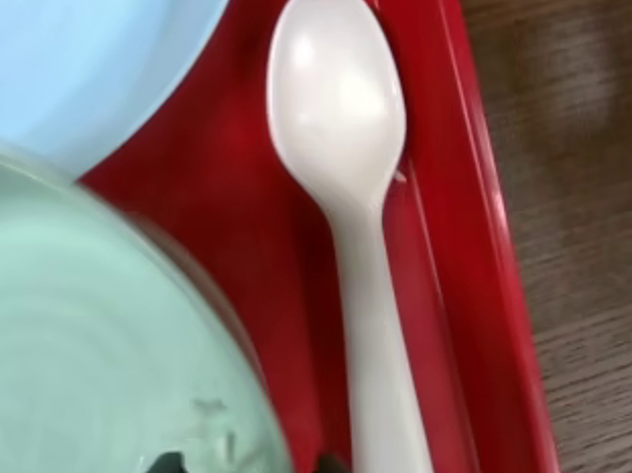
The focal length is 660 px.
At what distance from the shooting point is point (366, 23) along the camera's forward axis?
163mm

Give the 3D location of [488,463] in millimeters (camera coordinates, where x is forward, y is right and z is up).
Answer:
(173, 44, -59)

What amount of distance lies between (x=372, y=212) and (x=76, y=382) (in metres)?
0.08

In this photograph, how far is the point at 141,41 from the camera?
0.512 ft

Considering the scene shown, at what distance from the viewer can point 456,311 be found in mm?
173

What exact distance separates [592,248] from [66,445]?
0.470ft

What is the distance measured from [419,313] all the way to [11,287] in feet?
0.33

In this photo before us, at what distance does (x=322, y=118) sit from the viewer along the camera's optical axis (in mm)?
161

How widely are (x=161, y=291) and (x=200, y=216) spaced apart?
41 millimetres

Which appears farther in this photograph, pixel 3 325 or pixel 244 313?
pixel 244 313

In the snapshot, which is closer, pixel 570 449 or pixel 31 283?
pixel 31 283

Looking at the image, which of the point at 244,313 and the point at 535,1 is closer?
the point at 244,313

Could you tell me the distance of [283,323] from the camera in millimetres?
167

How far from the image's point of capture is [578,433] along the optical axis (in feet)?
0.60

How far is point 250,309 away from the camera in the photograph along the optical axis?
16.5 centimetres

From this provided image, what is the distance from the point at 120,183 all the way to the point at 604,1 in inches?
5.52

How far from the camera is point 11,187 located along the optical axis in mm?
119

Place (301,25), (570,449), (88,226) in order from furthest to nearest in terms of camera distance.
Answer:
(570,449)
(301,25)
(88,226)

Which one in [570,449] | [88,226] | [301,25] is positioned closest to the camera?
[88,226]

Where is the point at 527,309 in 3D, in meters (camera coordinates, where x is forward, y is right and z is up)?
(0.182, 0.056, -0.020)

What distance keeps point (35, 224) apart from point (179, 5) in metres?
0.07

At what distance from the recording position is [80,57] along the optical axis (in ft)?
0.51

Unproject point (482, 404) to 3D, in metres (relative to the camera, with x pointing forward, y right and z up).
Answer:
(0.172, 0.042, -0.043)
